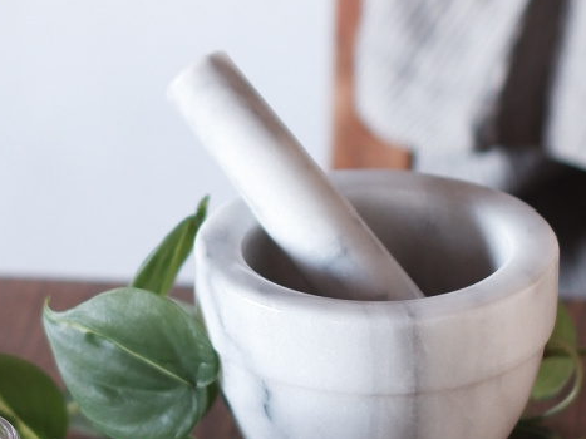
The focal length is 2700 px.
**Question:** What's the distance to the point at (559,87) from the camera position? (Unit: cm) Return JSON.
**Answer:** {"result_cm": 122.9}

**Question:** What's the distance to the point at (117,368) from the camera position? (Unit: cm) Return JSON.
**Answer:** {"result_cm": 94.0}

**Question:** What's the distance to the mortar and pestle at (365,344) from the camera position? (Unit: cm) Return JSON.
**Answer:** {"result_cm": 86.2}

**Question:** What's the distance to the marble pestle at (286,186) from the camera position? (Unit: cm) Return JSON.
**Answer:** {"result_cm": 91.4}

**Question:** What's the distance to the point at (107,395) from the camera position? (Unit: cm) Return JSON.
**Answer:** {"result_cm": 93.8}

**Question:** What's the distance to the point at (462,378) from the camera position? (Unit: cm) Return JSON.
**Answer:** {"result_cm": 87.1}

